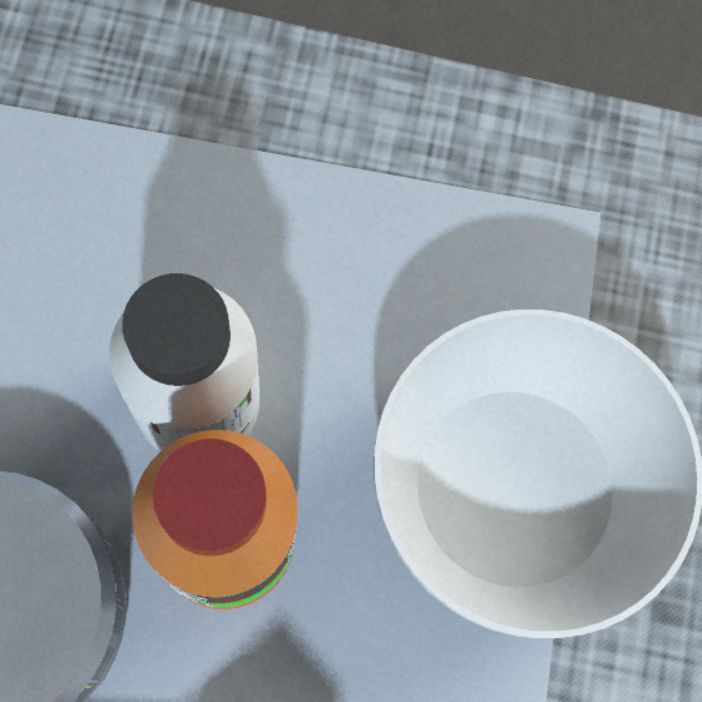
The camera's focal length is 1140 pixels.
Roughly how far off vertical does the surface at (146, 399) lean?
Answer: Around 28 degrees.
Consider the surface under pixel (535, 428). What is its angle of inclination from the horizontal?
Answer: Around 0 degrees.
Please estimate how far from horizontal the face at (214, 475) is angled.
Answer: Around 0 degrees.
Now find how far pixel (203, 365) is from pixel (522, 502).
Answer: Around 14.0 centimetres.
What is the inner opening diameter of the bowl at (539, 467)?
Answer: Around 10.3 centimetres.
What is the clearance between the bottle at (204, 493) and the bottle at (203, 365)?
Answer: Around 0.4 centimetres.
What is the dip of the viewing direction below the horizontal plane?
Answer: Around 73 degrees.
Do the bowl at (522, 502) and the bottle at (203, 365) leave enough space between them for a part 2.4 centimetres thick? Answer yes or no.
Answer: Yes.
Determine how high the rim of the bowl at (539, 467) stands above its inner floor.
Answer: Around 3.9 centimetres.
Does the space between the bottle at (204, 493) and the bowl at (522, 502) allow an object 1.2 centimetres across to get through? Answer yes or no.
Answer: Yes.
